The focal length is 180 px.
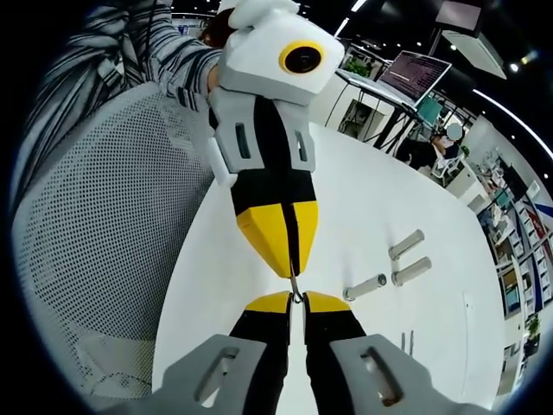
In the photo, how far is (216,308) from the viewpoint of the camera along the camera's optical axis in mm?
156

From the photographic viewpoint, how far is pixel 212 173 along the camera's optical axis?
0.27 meters

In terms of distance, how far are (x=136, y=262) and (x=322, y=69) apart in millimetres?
242

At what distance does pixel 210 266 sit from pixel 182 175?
0.12 metres

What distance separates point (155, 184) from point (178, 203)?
1.83 inches

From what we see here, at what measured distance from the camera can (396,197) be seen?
0.36 m

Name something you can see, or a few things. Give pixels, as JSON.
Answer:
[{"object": "mesh chair", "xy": [96, 260]}]

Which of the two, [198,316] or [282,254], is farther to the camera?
[198,316]

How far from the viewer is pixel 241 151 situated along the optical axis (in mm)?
104

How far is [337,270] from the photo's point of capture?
220 mm

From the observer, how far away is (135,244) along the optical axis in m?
0.14

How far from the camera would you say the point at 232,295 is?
0.17 metres

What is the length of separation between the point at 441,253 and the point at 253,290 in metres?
0.42

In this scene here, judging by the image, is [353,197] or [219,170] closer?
[219,170]

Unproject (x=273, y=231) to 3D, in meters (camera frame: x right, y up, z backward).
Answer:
(-0.008, -0.011, -0.101)

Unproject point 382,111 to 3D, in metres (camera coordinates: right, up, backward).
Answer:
(1.023, 1.085, -1.574)

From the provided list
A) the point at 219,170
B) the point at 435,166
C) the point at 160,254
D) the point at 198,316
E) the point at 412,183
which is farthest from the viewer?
the point at 435,166

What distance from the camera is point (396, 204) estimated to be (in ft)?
1.15
